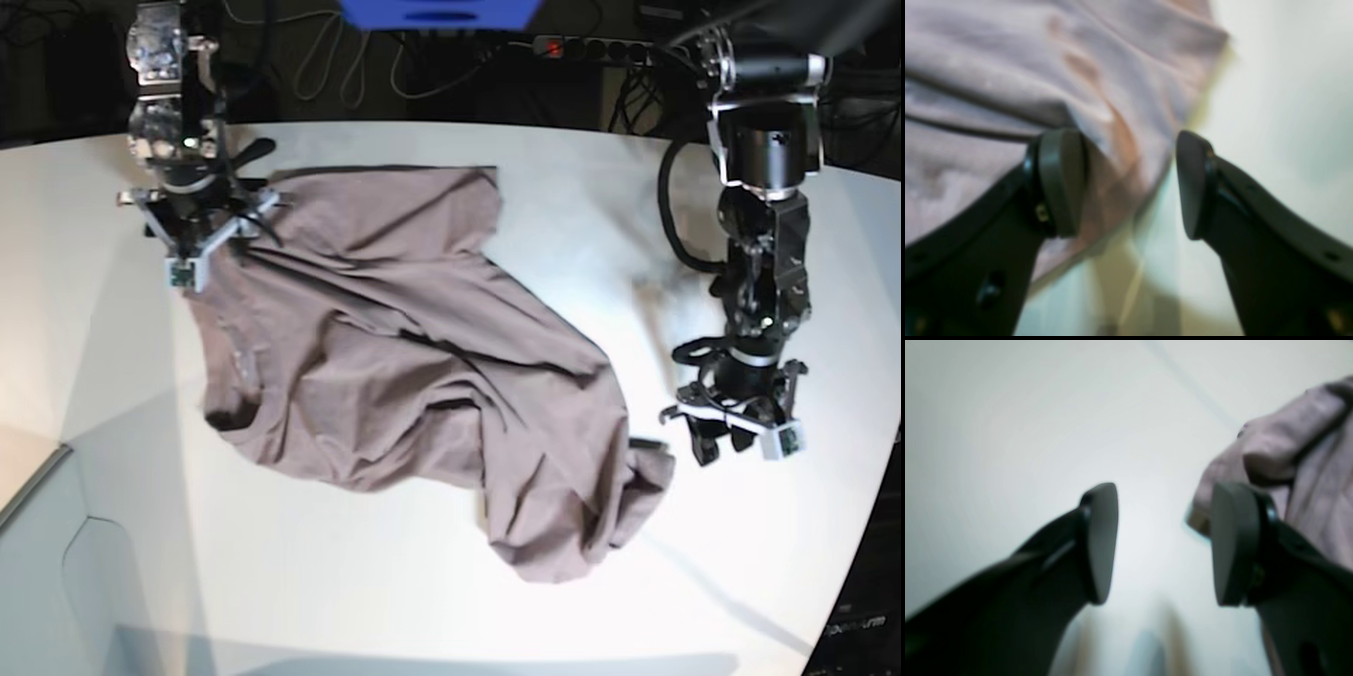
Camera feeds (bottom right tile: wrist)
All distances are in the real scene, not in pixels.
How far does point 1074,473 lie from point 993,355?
14.7 cm

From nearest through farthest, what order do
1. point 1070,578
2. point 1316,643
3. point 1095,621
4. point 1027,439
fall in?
point 1316,643 < point 1070,578 < point 1095,621 < point 1027,439

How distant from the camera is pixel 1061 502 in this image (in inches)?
7.99

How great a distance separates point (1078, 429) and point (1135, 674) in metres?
0.178

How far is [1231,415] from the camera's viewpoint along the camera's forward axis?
0.259 meters

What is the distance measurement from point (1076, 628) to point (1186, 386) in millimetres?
228

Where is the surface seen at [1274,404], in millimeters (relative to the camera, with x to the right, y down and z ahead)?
(143, -102, 271)

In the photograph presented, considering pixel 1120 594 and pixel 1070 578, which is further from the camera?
pixel 1120 594

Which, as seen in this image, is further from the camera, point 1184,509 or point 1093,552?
point 1184,509

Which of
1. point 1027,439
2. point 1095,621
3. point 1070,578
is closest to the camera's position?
point 1070,578

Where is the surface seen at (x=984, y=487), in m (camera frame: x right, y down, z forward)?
(-0.093, -0.014, 0.206)

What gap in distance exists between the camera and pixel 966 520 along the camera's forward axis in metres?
0.194

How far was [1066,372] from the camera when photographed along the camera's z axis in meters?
0.271

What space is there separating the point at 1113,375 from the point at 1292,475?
0.180 meters

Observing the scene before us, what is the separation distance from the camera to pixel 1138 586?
0.177 meters

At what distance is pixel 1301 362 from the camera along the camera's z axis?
313 mm

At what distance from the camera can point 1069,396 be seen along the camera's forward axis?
255 millimetres

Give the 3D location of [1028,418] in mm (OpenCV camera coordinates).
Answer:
(-77, -70, 240)

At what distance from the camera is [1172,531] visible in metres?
0.197

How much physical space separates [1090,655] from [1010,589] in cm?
11.2

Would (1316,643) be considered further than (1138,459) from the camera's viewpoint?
No

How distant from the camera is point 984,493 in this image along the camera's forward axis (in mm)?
203

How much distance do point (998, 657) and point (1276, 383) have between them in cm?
33.2
